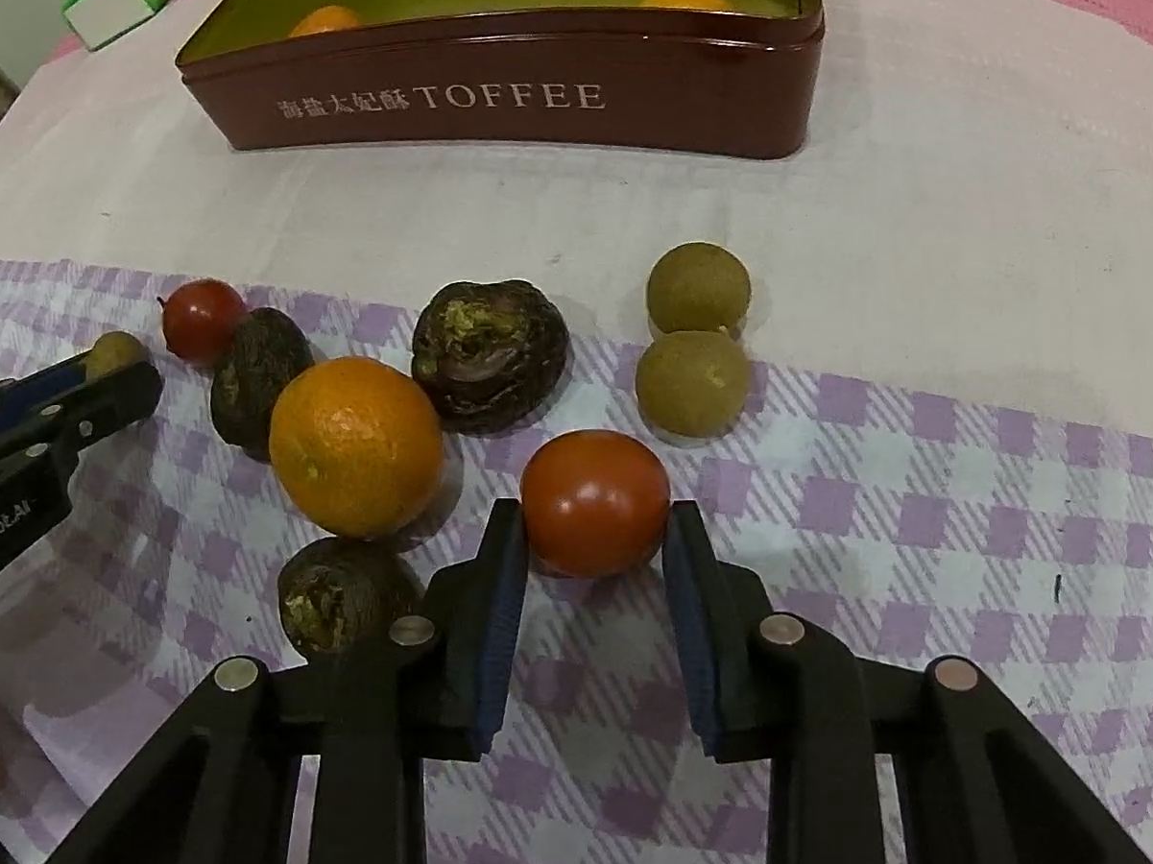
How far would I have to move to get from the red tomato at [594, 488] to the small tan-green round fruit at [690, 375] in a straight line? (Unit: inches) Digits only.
1.3
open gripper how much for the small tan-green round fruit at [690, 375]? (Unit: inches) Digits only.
1.0
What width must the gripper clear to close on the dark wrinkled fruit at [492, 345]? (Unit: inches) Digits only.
1.5
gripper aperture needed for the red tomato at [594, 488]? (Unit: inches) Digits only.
1.1
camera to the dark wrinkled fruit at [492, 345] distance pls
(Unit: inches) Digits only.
5.2
